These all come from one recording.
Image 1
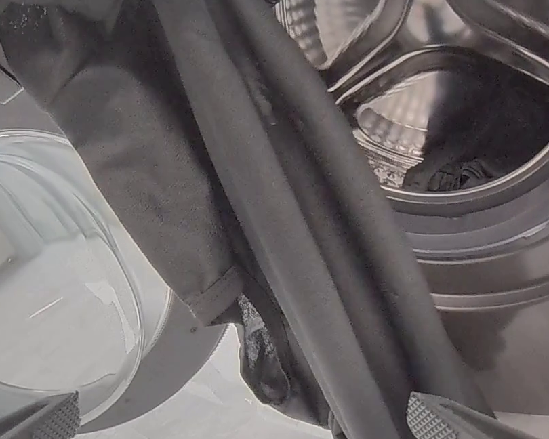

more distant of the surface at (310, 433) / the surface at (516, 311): The surface at (310, 433).
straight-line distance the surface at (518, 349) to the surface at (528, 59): 37 centimetres.
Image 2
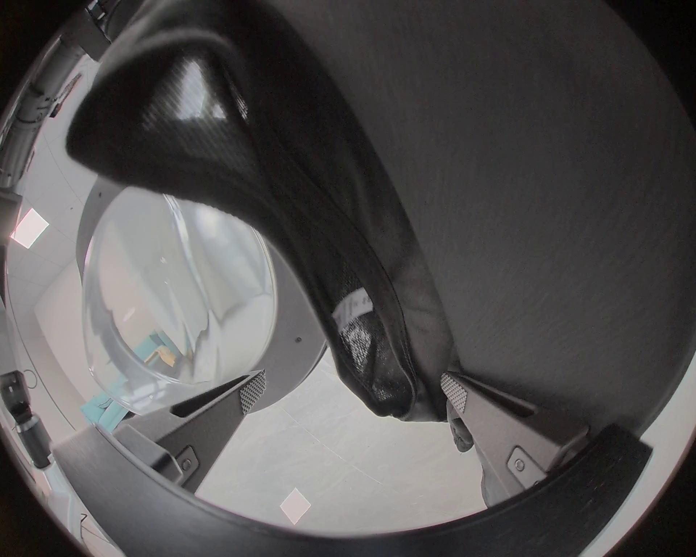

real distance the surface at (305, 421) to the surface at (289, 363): 34 centimetres.
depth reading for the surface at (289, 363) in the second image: 24 centimetres.
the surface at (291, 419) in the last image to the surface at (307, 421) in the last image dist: 7 centimetres.
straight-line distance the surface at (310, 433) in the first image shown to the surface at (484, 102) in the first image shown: 57 centimetres.
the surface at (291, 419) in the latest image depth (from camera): 46 centimetres.
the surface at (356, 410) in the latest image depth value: 40 centimetres.
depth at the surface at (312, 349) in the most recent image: 24 centimetres.
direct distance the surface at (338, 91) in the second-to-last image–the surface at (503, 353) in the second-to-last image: 45 centimetres.
